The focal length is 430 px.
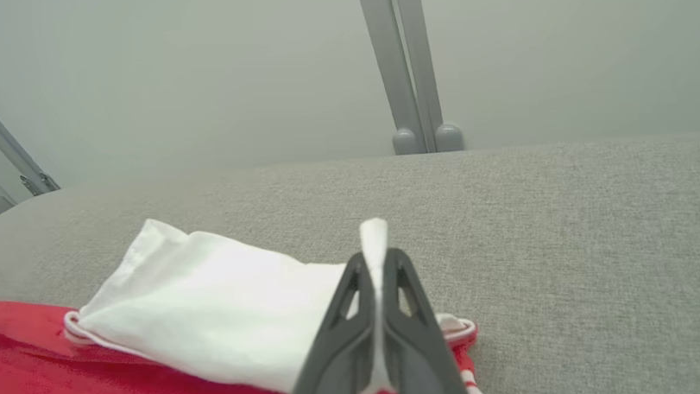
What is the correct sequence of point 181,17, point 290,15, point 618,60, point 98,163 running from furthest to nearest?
point 98,163 > point 181,17 > point 290,15 > point 618,60

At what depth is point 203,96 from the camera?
76.6 centimetres

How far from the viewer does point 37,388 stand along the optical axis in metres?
0.234

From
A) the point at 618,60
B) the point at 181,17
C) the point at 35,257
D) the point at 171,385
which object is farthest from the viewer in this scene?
the point at 181,17

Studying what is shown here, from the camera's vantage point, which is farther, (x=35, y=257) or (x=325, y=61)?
(x=325, y=61)

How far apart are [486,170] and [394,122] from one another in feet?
1.234

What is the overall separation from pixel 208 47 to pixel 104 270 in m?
0.467

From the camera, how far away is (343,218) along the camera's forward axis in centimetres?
29.5

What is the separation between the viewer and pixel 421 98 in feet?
2.049

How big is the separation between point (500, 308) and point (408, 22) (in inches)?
18.10

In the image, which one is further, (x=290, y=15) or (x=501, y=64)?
(x=290, y=15)

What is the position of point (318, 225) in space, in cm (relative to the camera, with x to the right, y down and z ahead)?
(-2.2, 2.0, 29.6)

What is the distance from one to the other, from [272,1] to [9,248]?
1.444 ft

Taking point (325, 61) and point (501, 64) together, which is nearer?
point (501, 64)

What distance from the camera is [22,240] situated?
450 millimetres

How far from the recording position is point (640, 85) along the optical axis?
1.662ft

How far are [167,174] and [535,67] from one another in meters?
0.754

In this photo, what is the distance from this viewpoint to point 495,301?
201 mm

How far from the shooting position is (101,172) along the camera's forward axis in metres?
1.026

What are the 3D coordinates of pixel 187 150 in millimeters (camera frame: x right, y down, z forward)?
(-325, -91, 872)

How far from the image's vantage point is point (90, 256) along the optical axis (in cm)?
36.3

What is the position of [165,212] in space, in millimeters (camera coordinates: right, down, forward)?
(-167, 14, 389)

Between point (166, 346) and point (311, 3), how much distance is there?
1.804 ft
